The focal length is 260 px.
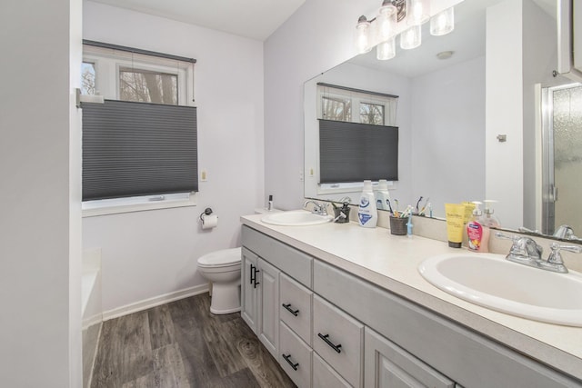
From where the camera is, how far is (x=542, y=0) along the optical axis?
941 millimetres

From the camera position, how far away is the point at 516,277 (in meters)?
0.88

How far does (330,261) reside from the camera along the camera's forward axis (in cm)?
109

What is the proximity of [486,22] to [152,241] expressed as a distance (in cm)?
274

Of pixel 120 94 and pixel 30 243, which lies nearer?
pixel 30 243

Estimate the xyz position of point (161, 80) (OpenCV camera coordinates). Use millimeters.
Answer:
(-1213, -1064, 2447)

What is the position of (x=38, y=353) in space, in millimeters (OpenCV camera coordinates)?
(-752, 474, 779)

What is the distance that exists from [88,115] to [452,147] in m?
2.57

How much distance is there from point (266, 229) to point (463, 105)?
1.20 metres

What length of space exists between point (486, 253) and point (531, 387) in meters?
0.58

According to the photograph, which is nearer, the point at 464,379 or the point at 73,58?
the point at 464,379

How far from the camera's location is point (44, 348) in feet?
2.57

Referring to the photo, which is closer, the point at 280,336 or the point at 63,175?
the point at 63,175

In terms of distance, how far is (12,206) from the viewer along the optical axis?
0.74 meters

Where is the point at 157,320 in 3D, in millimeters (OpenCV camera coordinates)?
(-1105, 1048, 2168)

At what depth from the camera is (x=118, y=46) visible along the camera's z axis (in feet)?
7.13

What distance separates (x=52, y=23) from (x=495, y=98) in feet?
5.19

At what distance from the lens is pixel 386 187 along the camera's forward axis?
5.27 feet

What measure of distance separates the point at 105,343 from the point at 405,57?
2.73 meters

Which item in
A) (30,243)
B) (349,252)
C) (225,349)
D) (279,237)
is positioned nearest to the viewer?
(30,243)

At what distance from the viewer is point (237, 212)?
9.30 feet

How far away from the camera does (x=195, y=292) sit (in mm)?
2607

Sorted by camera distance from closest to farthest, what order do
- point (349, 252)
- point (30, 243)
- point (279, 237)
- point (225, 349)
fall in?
1. point (30, 243)
2. point (349, 252)
3. point (279, 237)
4. point (225, 349)
